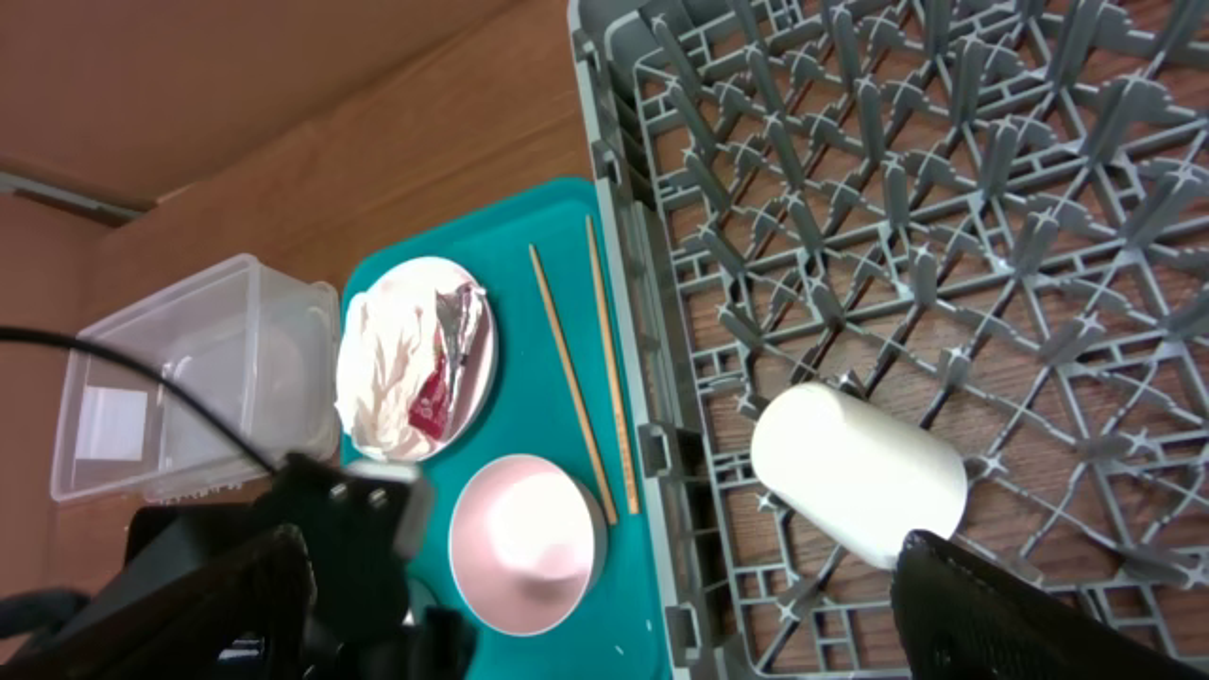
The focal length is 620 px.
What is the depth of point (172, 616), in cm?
6.6
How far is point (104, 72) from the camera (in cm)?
66.0
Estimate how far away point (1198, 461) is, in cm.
29.2
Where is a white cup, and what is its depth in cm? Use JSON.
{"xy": [862, 471], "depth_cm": 27.9}
